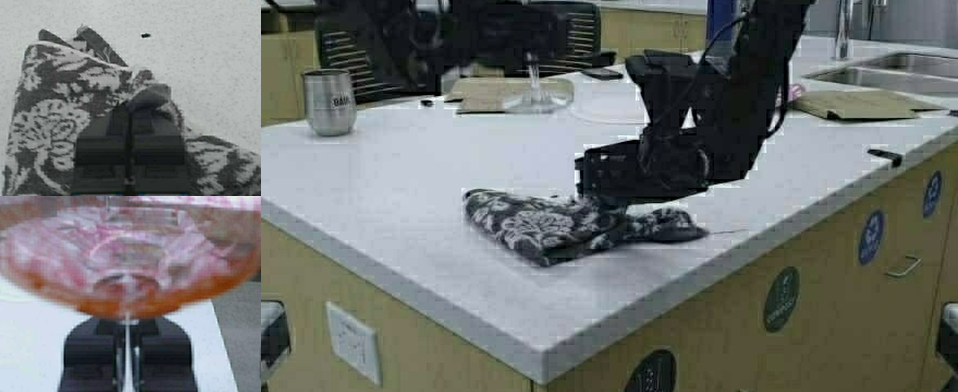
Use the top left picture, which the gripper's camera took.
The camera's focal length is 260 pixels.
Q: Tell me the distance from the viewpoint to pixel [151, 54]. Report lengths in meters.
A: 0.236 meters
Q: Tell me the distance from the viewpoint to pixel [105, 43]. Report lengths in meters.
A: 0.250 meters
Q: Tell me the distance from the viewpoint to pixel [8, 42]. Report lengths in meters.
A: 0.281 meters
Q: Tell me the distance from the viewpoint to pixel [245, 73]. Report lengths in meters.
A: 0.213 meters
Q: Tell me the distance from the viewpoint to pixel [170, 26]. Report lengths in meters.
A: 0.255 meters
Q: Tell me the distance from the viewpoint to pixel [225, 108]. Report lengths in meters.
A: 0.218 meters
